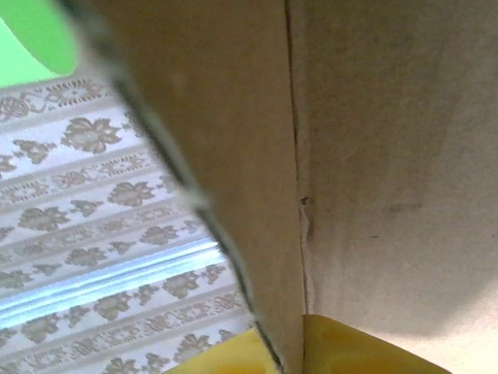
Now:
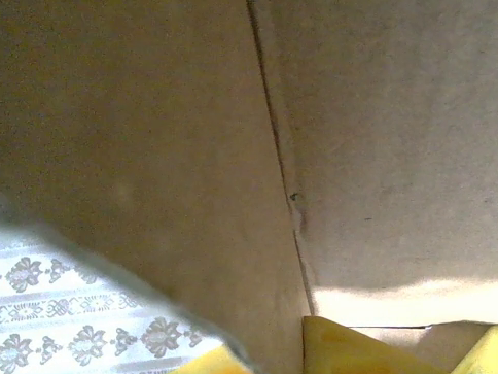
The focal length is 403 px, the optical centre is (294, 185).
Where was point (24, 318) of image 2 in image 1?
out of view
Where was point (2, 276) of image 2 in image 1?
out of view
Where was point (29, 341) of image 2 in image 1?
out of view
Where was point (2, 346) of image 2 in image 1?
out of view
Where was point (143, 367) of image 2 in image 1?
out of view
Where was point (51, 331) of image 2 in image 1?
out of view
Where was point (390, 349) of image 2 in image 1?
on the gripper
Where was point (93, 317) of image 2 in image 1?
out of view
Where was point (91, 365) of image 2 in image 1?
out of view
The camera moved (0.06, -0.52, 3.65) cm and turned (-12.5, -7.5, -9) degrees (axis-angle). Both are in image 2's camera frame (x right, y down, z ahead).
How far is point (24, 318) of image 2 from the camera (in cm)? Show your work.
Match in image 1: out of view, so can't triangulate
Depth ≈ 73.7 cm
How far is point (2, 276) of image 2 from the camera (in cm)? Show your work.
Match in image 1: out of view, so can't triangulate
Depth ≈ 76.8 cm
